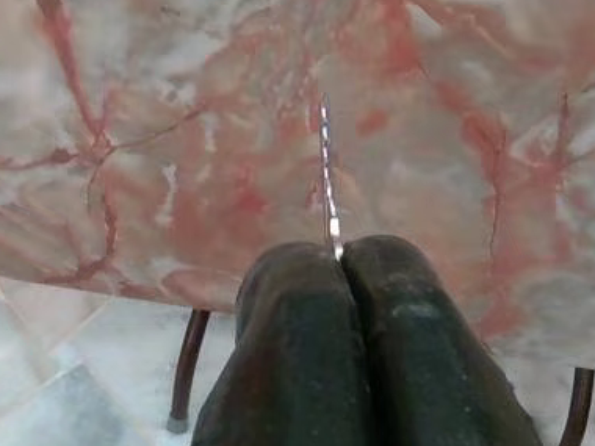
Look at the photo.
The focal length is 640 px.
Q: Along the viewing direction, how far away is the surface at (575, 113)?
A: ~39.6 cm
